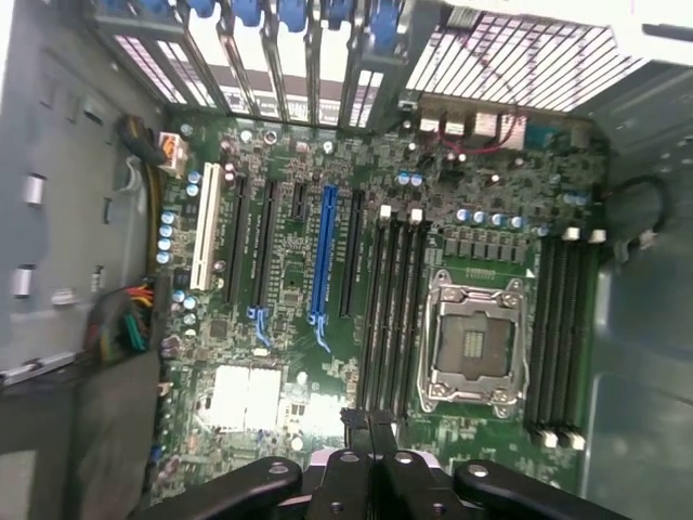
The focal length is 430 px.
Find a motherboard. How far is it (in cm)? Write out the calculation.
Position in the image: (350, 271)
Edges: (171, 307), (534, 319)
Apparent size = √((534 − 171)² + (319 − 307)²) = 363 px
Actual size ≈ 26.0 cm
Depth = focal length × actual size / apparent size = 430 × 26.0 / 363 = 30.8 cm
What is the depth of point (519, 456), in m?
0.31
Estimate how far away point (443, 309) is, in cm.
30.5
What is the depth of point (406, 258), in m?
0.31
